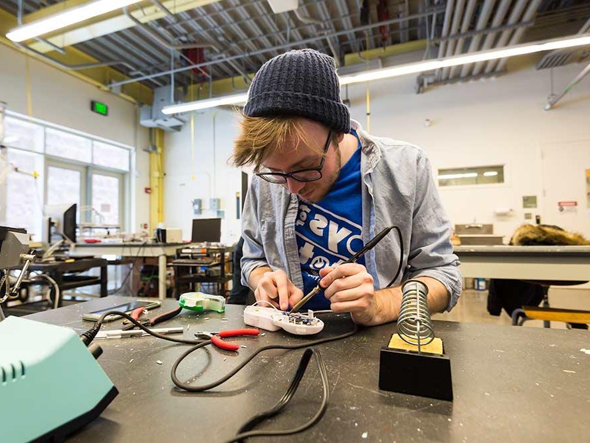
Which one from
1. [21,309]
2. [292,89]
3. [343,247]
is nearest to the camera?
[292,89]

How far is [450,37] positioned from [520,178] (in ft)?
7.47

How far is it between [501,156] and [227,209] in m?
4.62

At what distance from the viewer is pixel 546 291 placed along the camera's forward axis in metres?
2.23

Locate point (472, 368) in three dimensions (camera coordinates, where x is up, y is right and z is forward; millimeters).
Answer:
(-204, 246, 444)

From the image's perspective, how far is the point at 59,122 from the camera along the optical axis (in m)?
4.74

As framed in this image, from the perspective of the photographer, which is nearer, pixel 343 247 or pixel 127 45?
pixel 343 247

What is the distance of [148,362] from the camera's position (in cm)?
48

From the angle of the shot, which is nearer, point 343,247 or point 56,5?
point 343,247

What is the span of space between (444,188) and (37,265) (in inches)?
196

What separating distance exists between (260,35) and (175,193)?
3.42 m

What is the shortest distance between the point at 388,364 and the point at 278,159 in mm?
462

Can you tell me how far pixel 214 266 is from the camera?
3.43 m

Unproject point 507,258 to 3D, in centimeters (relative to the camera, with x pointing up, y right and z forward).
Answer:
(-20, 114, 172)

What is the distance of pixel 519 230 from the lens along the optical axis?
6.68ft

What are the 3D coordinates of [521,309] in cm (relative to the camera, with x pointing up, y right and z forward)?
(-48, 124, 175)

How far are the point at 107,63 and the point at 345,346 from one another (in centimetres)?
550

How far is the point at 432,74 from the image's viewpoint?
487cm

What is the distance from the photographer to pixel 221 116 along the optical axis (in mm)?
6240

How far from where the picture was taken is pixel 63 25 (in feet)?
9.33

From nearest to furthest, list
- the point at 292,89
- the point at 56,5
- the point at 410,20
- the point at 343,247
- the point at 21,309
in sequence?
the point at 292,89 < the point at 343,247 < the point at 21,309 < the point at 56,5 < the point at 410,20

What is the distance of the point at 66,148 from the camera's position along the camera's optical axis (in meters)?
5.01

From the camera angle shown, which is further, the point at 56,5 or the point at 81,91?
the point at 81,91
